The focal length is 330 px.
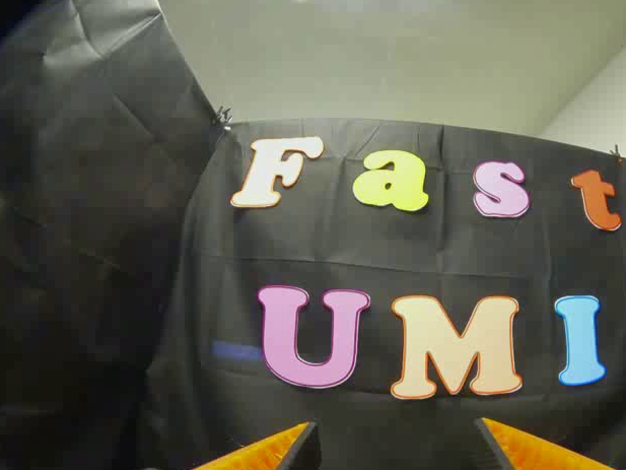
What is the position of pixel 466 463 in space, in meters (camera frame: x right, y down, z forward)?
(0.341, 0.648, 0.541)

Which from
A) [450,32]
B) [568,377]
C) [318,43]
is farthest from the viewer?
[318,43]

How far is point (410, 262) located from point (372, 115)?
6.122 feet

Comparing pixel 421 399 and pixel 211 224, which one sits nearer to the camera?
pixel 421 399

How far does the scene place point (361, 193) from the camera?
93.0 centimetres

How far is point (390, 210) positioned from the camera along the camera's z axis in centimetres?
88.1

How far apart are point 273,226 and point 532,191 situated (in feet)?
2.630

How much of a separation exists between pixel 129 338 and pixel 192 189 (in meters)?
0.606

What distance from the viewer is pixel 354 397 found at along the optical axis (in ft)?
2.270

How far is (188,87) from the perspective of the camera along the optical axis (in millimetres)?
908

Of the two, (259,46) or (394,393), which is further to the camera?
(259,46)

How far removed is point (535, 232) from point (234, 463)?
36.68 inches

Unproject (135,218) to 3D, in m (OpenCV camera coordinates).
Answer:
(-0.496, -0.062, 0.792)

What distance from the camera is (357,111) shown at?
7.510 feet

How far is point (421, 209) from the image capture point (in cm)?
85.8

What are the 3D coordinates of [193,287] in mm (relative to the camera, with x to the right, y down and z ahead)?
(-388, 176, 966)

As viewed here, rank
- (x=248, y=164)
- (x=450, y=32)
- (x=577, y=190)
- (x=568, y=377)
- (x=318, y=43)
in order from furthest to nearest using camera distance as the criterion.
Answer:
(x=318, y=43)
(x=450, y=32)
(x=248, y=164)
(x=577, y=190)
(x=568, y=377)

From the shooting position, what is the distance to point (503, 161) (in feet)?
2.856

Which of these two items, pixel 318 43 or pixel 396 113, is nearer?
pixel 318 43

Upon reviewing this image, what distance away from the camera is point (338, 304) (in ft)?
2.620

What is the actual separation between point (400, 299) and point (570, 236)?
1.785 feet

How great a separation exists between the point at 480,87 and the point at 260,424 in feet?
7.434

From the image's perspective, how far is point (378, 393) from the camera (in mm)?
681
